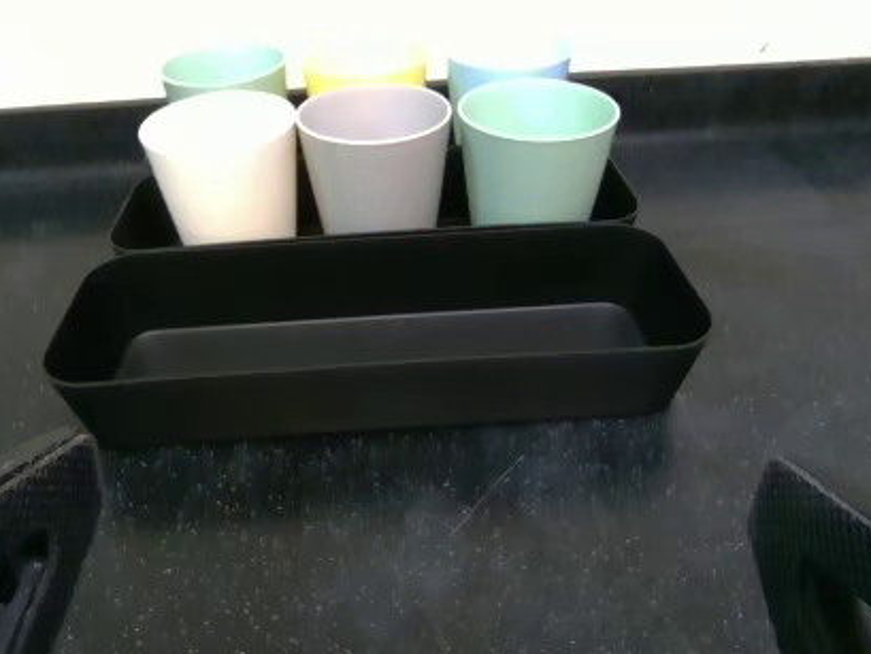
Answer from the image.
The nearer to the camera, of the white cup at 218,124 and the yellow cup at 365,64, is the white cup.
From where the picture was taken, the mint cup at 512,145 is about 32 cm away.
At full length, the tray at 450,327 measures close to 27 cm.
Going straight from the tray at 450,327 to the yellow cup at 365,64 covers 20 cm.
